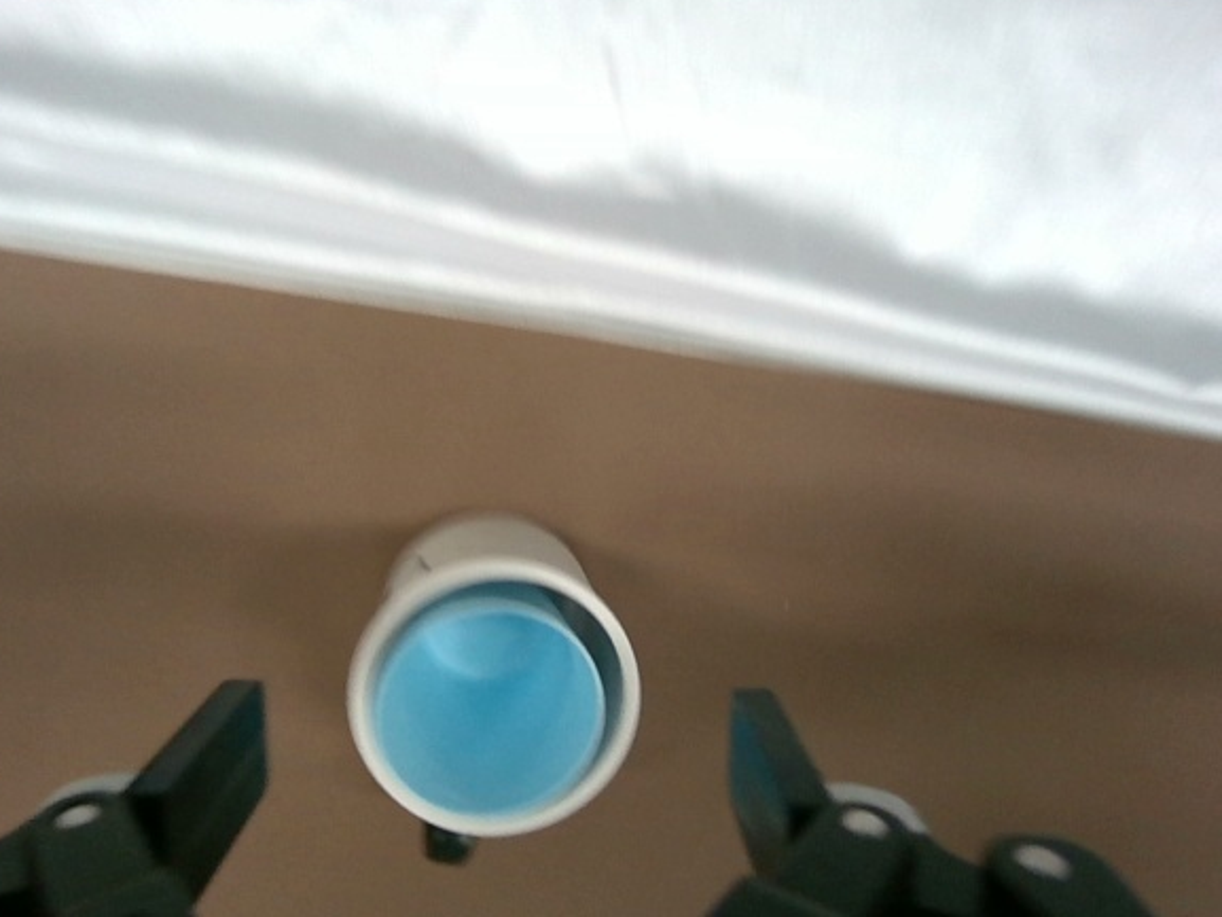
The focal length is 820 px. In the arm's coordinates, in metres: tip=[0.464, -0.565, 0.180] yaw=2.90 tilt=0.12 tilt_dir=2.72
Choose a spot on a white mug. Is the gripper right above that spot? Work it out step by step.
White mug: pixel (483, 538)
Where the gripper would land: (483, 575)
Error right in the image ~ 0.001 m
Error up in the image ~ 0.003 m
Image right, in the arm's axes = (cos(yaw), sin(yaw)) = (cos(2.90), sin(2.90)) = (-0.971, 0.239)
Image up, in the arm's axes = (-sin(yaw), cos(yaw)) = (-0.239, -0.971)
Move = error right * image right + error up * image up = 0.001 * (-0.971, 0.239) + 0.003 * (-0.239, -0.971) = (-0.002, -0.003) m
Goal = tip + move = (0.464, -0.565) + (-0.002, -0.003) = (0.462, -0.568) m
Length of the move = sqrt((-0.002)**2 + (-0.003)**2) = 0.004 m
Lined up (within 0.02 m)? 0.004 < 0.02, so yes
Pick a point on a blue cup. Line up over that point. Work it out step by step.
Blue cup: pixel (488, 710)
Where the gripper would land: (483, 575)
Error right in the image ~ 0.001 m
Error up in the image ~ -0.064 m
Image right, in the arm's axes = (cos(yaw), sin(yaw)) = (cos(2.90), sin(2.90)) = (-0.971, 0.239)
Image up, in the arm's axes = (-sin(yaw), cos(yaw)) = (-0.239, -0.971)
Move = error right * image right + error up * image up = 0.001 * (-0.971, 0.239) + (-0.064) * (-0.239, -0.971) = (0.014, 0.062) m
Goal = tip + move = (0.464, -0.565) + (0.014, 0.062) = (0.478, -0.503) m
Length of the move = sqrt(0.014**2 + 0.062**2) = 0.064 m
Lined up already (within 0.02 m)? 0.064 >= 0.02, so no
